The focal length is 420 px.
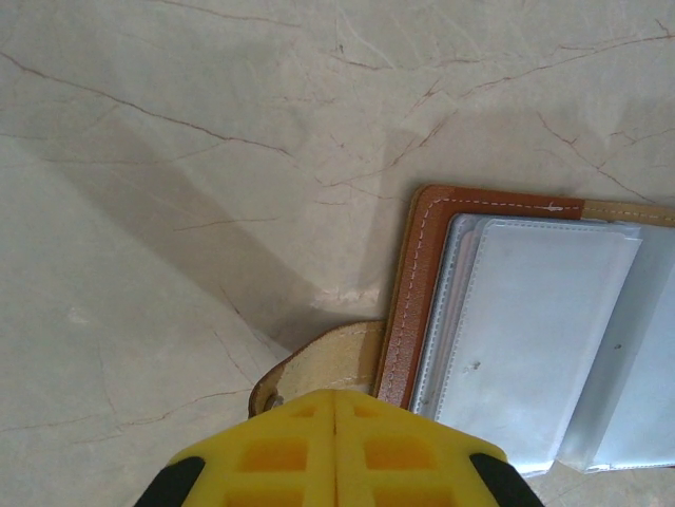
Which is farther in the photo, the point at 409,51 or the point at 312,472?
the point at 409,51

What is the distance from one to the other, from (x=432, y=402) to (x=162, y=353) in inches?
3.19

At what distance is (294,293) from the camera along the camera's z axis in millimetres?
111

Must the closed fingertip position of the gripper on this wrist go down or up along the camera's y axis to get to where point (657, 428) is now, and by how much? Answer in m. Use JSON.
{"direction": "down", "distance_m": 0.031}

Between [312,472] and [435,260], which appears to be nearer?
[312,472]

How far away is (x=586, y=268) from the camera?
0.123 metres

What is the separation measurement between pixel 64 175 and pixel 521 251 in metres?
0.114

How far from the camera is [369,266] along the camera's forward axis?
115mm

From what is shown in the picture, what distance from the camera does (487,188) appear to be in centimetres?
11.8

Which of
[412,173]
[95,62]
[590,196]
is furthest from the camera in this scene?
[590,196]

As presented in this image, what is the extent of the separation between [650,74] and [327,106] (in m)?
0.098

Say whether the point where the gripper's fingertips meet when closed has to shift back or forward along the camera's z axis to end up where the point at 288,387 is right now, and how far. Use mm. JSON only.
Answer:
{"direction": "forward", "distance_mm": 28}

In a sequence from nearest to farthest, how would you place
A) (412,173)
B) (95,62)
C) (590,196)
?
1. (95,62)
2. (412,173)
3. (590,196)

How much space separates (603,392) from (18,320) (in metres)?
0.181

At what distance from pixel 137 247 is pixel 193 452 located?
0.051 m

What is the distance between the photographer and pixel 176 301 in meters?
0.103

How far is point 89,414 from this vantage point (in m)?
0.107

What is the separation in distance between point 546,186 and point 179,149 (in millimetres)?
103

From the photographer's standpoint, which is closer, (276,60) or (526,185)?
(276,60)

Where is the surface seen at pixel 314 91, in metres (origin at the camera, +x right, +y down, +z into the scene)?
(-0.004, -0.038, 0.095)

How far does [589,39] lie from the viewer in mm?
110

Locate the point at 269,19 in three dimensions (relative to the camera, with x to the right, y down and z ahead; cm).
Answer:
(-1.3, -5.0, 8.7)

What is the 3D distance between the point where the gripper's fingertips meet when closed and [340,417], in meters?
0.019

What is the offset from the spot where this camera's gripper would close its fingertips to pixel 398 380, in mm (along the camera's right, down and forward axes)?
(19, 3, 33)

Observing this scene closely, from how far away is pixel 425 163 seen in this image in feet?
0.358

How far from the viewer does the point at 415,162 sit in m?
0.108

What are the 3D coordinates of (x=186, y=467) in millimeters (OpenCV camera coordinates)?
(-22, 31, 61)
